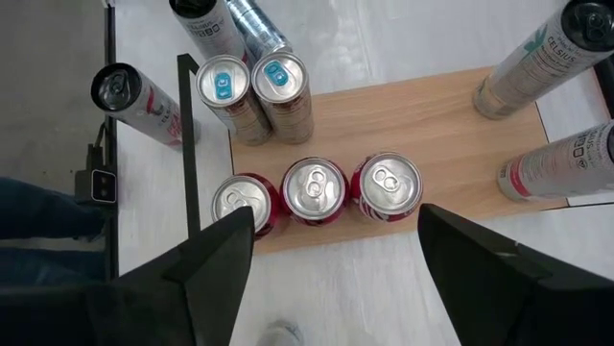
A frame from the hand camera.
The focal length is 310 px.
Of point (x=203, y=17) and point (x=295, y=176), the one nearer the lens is point (x=295, y=176).
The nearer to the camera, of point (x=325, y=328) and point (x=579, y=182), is point (x=579, y=182).
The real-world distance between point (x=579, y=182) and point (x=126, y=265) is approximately 21.2 inches.
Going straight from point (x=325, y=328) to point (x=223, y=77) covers 13.1 inches.
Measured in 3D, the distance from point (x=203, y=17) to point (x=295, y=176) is 7.9 inches.
